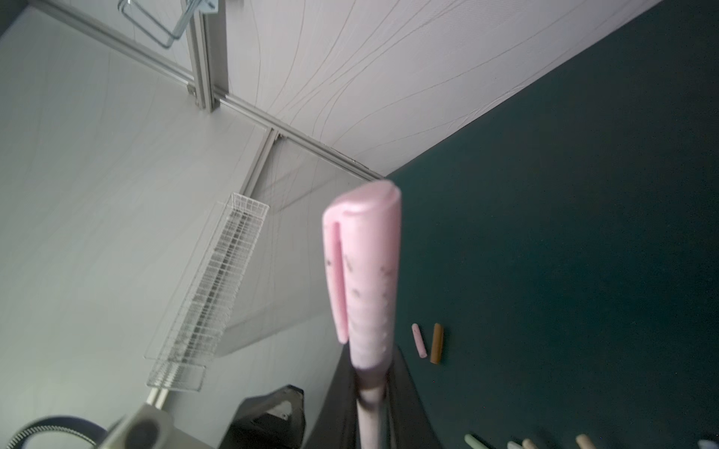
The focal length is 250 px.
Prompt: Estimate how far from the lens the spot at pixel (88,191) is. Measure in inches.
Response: 22.3

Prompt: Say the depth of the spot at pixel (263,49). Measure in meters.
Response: 0.556

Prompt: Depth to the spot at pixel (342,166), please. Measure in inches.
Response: 34.6

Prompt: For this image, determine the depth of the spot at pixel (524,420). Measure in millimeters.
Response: 293

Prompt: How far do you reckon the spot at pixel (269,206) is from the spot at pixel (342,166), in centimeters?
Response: 27.6

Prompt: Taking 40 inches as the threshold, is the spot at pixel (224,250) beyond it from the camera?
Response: no

